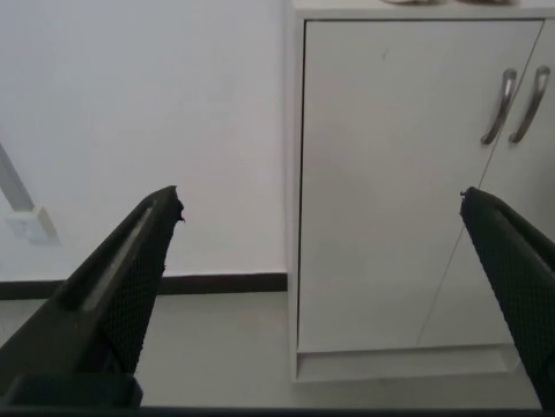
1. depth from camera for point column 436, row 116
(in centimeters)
39.4
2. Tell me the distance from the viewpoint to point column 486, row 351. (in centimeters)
79.3
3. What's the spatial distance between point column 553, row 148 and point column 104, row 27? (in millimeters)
629
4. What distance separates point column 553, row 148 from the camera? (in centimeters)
42.8
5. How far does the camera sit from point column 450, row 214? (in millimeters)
481
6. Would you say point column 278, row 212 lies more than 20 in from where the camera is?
Yes.
